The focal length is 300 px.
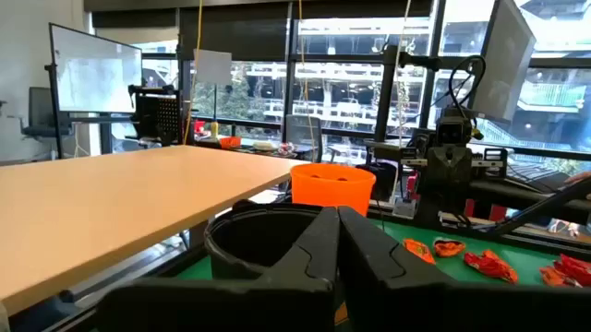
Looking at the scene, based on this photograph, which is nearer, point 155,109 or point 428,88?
point 155,109

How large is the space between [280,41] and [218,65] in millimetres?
760

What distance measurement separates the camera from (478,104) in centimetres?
95.0

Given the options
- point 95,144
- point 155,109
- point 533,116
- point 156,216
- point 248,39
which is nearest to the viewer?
point 156,216

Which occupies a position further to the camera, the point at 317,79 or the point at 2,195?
the point at 317,79

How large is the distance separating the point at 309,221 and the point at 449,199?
0.487 meters

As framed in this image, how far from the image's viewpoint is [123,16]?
12.770 ft

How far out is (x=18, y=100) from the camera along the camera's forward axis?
3568 millimetres

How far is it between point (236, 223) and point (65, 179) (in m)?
0.696

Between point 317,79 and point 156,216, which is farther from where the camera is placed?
point 317,79

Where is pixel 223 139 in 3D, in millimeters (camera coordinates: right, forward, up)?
(-574, 2314, 228)

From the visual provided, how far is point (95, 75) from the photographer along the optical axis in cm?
331.2

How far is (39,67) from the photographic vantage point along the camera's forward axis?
3.715 metres

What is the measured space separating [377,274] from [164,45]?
14.299 feet

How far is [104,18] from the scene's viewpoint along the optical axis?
3993 millimetres

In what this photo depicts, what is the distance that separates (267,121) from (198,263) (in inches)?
119.63

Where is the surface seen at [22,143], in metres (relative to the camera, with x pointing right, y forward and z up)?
(-3.351, 3.600, 0.315)

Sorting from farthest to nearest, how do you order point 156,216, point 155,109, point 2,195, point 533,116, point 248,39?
point 248,39 > point 533,116 > point 155,109 > point 2,195 > point 156,216

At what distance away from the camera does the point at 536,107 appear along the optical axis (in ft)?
8.767

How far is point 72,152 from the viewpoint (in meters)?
3.501

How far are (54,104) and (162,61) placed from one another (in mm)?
1279

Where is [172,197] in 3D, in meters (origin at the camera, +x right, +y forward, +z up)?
(-0.303, 0.718, -0.069)

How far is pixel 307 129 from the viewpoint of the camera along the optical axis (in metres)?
2.902
